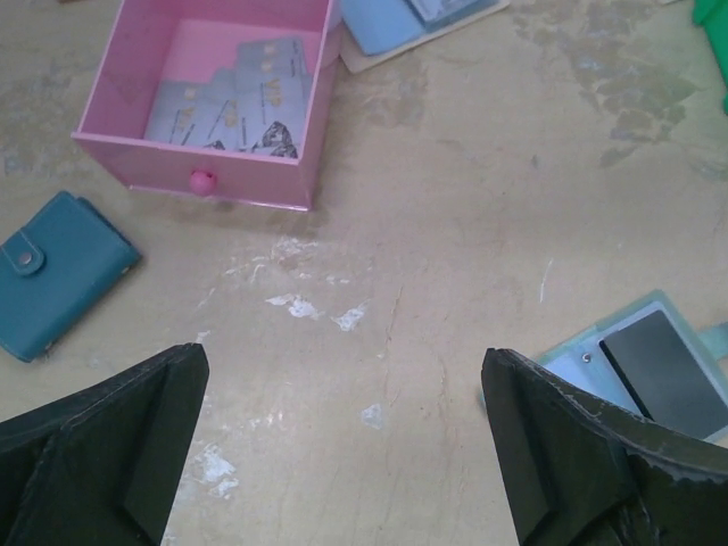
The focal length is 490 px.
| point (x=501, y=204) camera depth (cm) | 38.1 |
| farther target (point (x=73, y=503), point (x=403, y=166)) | point (x=403, y=166) |
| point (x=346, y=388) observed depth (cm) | 34.3 |
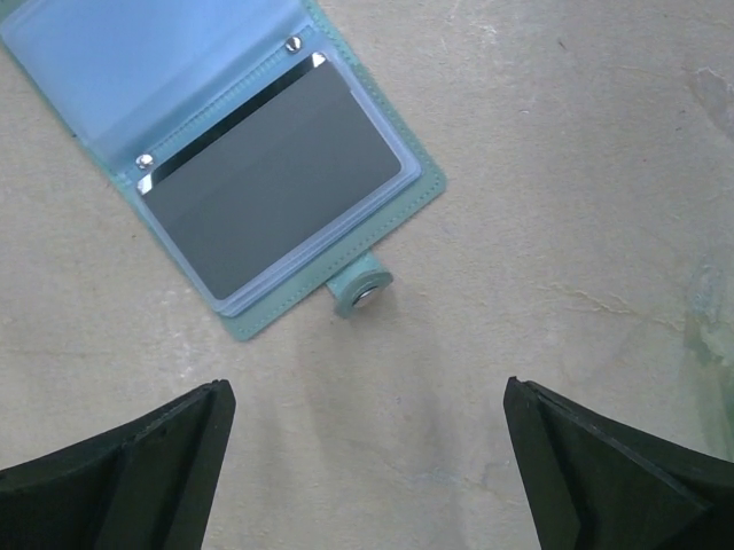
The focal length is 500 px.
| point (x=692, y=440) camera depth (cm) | 20.4 |
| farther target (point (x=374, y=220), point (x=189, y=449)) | point (x=374, y=220) |
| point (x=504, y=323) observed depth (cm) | 20.1 |
